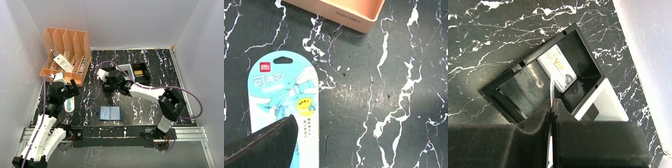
Q1. Is the gripper to the left of the pale blue oval case @ (282, 109) in the image? Reply YES or NO.
A1. NO.

Q2. How far in the gripper's pointing direction does the pale blue oval case @ (282, 109) lie beyond the fingertips? Reply in plain English.
A2. About 3.8 in, forward only.

